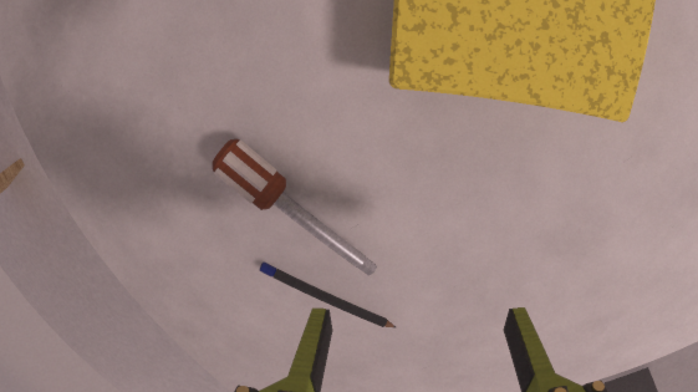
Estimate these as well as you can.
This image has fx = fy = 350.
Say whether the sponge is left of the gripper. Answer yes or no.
No.

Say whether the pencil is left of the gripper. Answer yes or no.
Yes.

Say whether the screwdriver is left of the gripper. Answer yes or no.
Yes.

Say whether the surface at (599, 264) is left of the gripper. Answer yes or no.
No.

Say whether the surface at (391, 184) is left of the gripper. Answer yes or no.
Yes.

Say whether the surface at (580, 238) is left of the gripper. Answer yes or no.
No.

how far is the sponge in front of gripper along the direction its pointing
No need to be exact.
Something like 3 centimetres.

